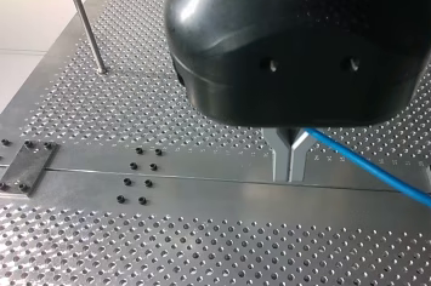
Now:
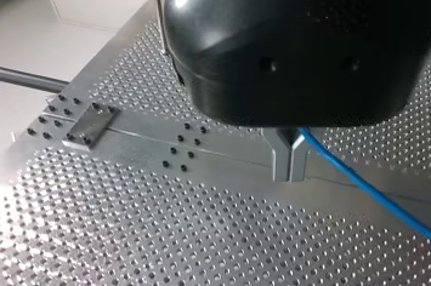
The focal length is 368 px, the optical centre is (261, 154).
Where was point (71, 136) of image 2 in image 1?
[4, 185]
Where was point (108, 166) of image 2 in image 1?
[54, 214]
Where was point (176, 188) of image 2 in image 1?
[137, 226]
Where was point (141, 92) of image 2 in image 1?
[81, 120]
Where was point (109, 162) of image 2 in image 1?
[55, 209]
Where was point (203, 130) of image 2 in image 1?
[158, 152]
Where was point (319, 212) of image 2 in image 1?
[302, 224]
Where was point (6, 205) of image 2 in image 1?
out of view
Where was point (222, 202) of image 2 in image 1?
[193, 233]
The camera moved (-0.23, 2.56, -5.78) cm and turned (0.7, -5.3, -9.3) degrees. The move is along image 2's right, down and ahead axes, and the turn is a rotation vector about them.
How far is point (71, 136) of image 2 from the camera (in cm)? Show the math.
In image 1: (4, 185)
Lens distortion: small
With the camera's turn undone = (4, 185) rotated by (-0.7, 5.3, 9.3) degrees = (50, 151)
Disparity in x = 50 - 71 = -21 px
Pixels from centre = 50 - 261 = -211 px
Depth = (focal length * move right - pixels from centre * move ahead) / disparity = (368 * (-0.23) - (-211) * (-5.78)) / (-21) = (-84.64 - 1219.58) / (-21) = -1304.22 / (-21) = 62.1 cm
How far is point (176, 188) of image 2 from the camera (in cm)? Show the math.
In image 1: (137, 226)
Lens distortion: small
With the camera's turn undone = (137, 226) rotated by (-0.7, 5.3, 9.3) degrees = (164, 211)
Disparity in y = 211 - 188 = 23 px
Pixels from centre = 211 - 154 = 57 px
Depth = (focal length * move down - pixels from centre * move ahead) / disparity = (368 * 2.56 - 57 * (-5.78)) / 23 = (942.08 - (-329.46)) / 23 = 1271.54 / 23 = 55.3 cm
